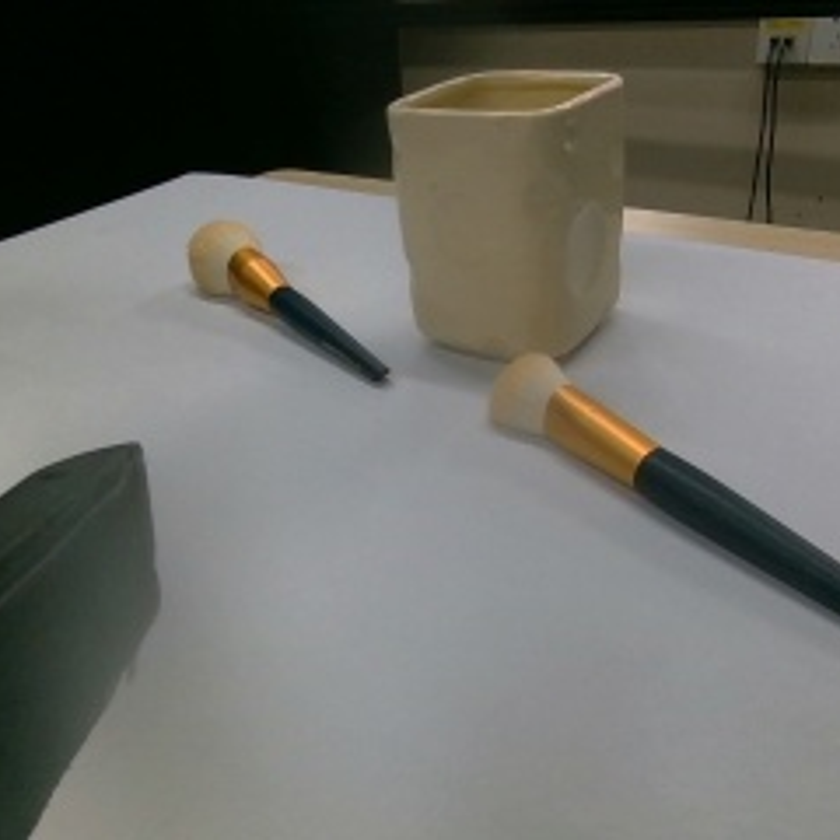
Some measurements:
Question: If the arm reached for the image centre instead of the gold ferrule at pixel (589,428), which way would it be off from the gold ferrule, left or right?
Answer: left

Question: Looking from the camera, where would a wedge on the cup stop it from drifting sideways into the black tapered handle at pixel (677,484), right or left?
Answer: right

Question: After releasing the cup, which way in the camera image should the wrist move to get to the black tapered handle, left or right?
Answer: right

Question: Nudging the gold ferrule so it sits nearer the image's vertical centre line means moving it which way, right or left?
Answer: left

